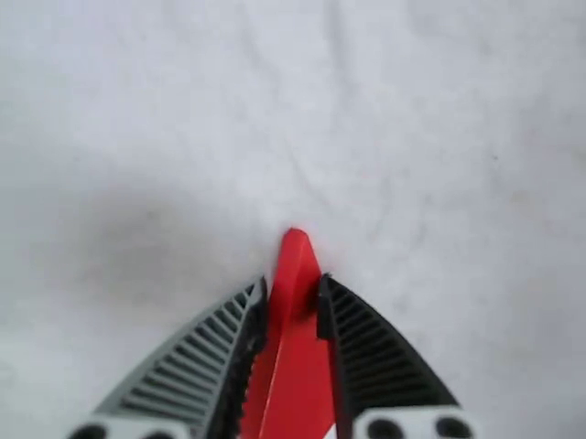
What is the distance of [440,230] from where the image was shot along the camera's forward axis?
120 mm

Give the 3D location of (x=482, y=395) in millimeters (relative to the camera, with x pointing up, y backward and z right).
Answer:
(-69, -164, 75)

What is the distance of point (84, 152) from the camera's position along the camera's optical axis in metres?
0.105

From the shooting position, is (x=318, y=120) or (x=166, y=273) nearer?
(x=318, y=120)

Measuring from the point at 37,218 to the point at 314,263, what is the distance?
0.258 feet

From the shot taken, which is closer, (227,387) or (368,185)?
(227,387)

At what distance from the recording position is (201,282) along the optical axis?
0.128 meters

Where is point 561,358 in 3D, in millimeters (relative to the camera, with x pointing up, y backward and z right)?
(-50, -151, 98)

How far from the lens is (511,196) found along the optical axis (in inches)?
4.51

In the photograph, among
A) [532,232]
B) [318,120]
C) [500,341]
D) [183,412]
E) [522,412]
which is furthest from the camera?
[522,412]

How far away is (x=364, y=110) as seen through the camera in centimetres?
10.0

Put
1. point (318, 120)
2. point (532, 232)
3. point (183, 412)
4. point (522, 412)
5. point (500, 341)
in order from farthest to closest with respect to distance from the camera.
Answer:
point (522, 412), point (500, 341), point (532, 232), point (318, 120), point (183, 412)

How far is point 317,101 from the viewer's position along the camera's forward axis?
0.099m

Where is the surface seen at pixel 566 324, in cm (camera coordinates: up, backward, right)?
(-3.5, -14.1, 9.3)

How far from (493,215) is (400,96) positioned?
4.6 centimetres

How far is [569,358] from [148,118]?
0.164 m

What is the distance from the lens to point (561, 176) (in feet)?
0.366

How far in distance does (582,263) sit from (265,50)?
0.114 metres

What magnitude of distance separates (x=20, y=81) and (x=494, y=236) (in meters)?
0.130

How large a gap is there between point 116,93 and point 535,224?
4.63 inches

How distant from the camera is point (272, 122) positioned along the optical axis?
101 mm

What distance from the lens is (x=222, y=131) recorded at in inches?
4.03
